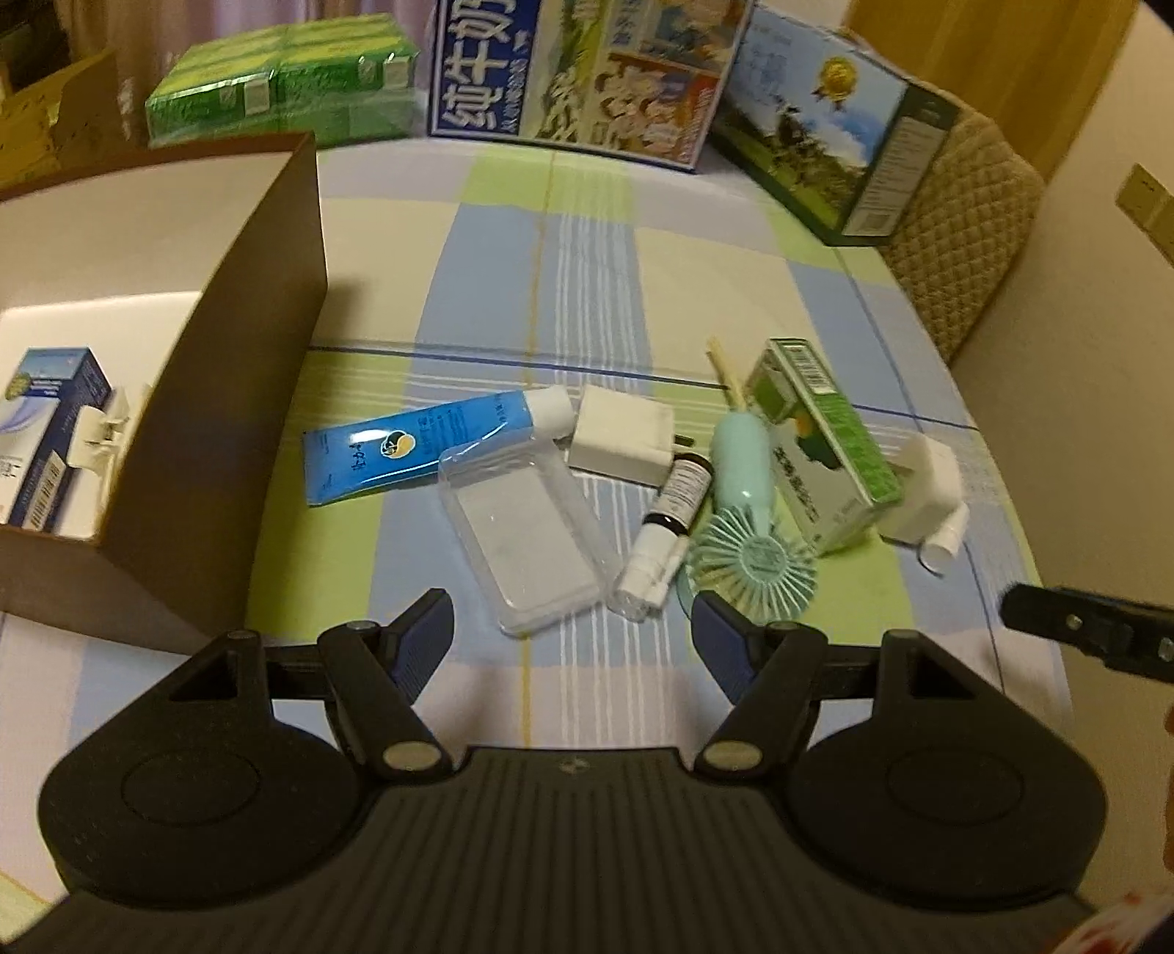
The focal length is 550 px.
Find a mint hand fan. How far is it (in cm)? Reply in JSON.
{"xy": [753, 529], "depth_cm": 24.6}
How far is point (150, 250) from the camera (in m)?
0.26
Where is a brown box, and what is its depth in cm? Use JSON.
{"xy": [221, 412], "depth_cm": 17.8}
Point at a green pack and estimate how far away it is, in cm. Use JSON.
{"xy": [287, 81], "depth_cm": 34.8}
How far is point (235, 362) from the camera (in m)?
0.19
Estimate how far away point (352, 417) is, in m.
0.28
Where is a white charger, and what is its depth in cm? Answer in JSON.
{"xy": [622, 435], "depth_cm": 27.3}
